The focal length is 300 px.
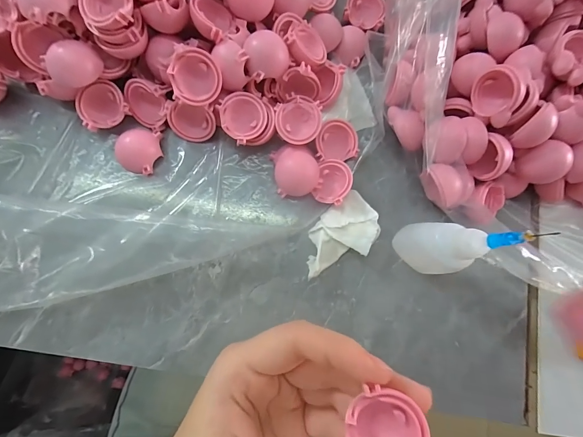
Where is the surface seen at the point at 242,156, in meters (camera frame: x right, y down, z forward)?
(-0.035, -0.044, 0.212)

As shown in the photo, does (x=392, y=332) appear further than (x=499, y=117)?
Yes

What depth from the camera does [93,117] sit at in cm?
19.4

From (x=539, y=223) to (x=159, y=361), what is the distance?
28.2cm

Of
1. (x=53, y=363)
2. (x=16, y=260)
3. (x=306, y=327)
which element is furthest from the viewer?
(x=53, y=363)

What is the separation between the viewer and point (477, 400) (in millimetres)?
197

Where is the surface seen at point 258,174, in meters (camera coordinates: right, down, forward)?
(-0.023, -0.030, 0.208)

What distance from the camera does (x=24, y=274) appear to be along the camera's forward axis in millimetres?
159

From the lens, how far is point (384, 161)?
0.22 m

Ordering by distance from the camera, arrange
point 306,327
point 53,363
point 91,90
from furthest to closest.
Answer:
point 53,363
point 91,90
point 306,327

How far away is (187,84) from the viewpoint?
18.0 cm

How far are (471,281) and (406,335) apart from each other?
0.06m

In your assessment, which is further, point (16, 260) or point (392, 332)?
point (392, 332)

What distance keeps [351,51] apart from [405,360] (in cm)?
21.9

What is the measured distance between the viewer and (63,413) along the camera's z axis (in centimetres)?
72.6

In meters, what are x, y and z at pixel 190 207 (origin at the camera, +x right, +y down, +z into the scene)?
(-0.065, -0.007, 0.193)

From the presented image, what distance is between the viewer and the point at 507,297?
212 millimetres

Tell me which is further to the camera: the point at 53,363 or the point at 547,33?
the point at 53,363

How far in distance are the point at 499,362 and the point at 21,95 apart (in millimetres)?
368

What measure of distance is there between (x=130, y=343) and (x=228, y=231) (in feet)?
0.29

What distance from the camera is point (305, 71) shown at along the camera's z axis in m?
0.19

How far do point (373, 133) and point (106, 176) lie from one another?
0.18m

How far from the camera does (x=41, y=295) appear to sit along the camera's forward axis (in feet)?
0.55
